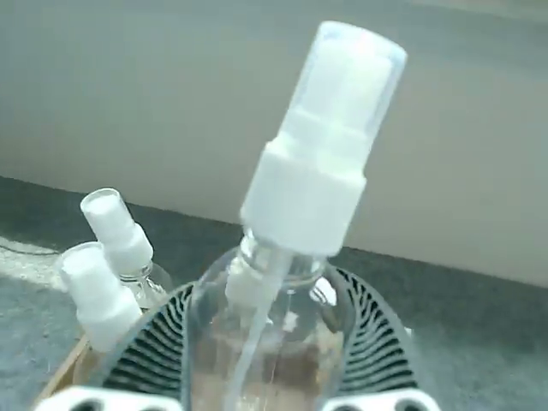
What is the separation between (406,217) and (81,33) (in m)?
0.353

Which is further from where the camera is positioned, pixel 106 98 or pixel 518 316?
pixel 106 98

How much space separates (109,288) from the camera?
149 mm

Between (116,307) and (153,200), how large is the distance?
0.979ft

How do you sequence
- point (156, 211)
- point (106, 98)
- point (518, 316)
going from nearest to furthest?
point (518, 316)
point (106, 98)
point (156, 211)

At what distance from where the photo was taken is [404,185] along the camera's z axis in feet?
1.215

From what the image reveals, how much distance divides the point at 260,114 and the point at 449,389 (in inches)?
10.75

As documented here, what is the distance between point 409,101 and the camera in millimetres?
331

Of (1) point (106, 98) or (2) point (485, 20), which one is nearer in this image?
(2) point (485, 20)

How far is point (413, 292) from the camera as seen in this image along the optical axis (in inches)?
14.37

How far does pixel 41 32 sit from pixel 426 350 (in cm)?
44.4

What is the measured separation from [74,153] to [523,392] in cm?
47.1

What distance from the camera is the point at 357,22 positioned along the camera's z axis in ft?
1.012

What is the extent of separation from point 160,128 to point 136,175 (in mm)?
67

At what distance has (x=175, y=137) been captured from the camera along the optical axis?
391 mm

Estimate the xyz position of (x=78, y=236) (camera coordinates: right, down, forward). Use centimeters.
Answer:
(-20.1, 3.0, 37.8)

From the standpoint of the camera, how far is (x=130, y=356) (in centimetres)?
8.3

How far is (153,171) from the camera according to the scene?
1.365 ft

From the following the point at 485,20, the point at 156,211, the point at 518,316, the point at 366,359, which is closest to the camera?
the point at 366,359

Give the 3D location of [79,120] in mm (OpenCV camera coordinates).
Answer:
(-212, -89, 402)

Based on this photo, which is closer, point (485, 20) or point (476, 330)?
point (485, 20)

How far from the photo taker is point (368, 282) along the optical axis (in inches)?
14.58

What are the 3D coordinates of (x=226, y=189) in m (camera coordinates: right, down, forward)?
(-0.061, -0.018, 0.410)
